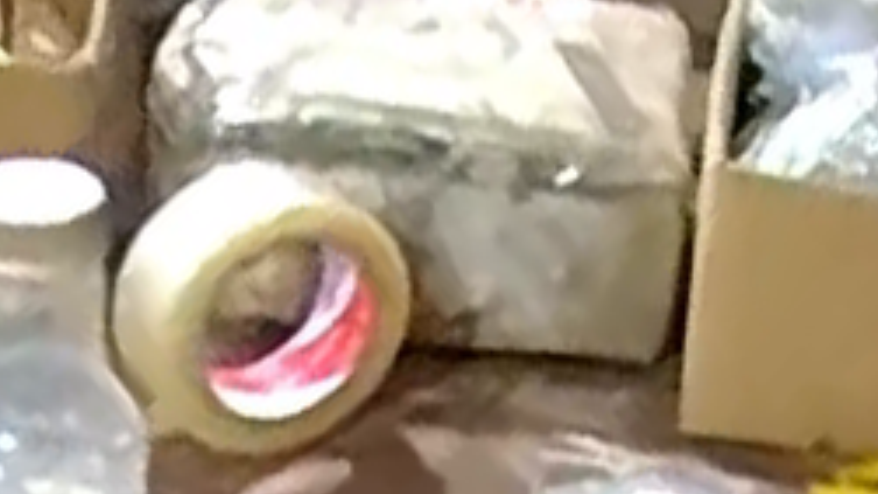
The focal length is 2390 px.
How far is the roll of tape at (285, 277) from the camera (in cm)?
94.2
